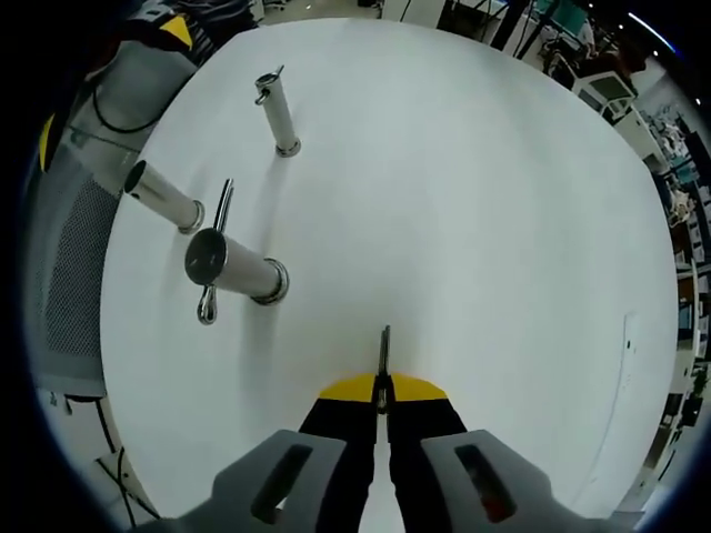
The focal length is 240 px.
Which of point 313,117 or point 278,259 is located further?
point 313,117

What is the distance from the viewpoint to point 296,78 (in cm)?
16.0

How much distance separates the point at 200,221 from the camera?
0.417 feet

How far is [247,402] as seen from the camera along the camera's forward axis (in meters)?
0.111

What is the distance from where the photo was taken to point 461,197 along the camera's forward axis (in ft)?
0.482

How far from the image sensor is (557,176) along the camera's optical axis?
166mm

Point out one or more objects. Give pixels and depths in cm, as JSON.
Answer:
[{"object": "cotter pin", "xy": [384, 351], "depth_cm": 12.3}]

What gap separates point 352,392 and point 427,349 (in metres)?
0.056

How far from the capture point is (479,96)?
0.578ft

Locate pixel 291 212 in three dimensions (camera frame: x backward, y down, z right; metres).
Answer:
(-0.135, -0.036, -0.048)

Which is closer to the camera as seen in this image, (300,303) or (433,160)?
(300,303)

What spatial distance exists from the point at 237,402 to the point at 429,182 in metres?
0.187

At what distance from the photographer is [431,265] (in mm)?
136

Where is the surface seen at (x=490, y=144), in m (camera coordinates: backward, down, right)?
(-0.161, -0.109, 0.103)

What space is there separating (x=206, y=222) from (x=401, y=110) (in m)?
0.171

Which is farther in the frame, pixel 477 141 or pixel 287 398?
pixel 477 141

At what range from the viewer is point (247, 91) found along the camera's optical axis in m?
0.155

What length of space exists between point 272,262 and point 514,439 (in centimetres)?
20.9
